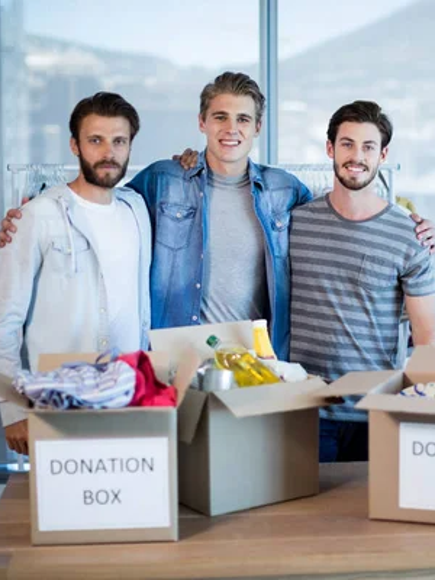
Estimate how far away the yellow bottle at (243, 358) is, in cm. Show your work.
Opposite edges: (209, 336), (266, 384)
Physical size ≈ 14.1 cm
Size in the image = √((266 - 209)² + (384 - 336)²) = 75 px
Focal length ≈ 1050 px
Depth = focal length × physical size / size in the image = 1050 × 14.1 / 75 = 197.4 cm
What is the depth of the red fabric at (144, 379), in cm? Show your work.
Opposite edges: (117, 357), (175, 406)
Physical size ≈ 12.8 cm
Size in the image = √((175 - 117)² + (406 - 357)²) = 76 px
Depth = focal length × physical size / size in the image = 1050 × 12.8 / 76 = 176.8 cm
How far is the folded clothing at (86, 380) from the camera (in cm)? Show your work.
Opposite edges: (16, 392), (173, 387)
Physical size ≈ 25.3 cm
Size in the image = √((173 - 16)² + (392 - 387)²) = 157 px
Depth = focal length × physical size / size in the image = 1050 × 25.3 / 157 = 169.2 cm
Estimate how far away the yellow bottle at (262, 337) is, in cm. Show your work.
Opposite edges: (256, 320), (266, 359)
Physical size ≈ 8.5 cm
Size in the image = √((266 - 256)² + (359 - 320)²) = 40 px
Depth = focal length × physical size / size in the image = 1050 × 8.5 / 40 = 223.1 cm
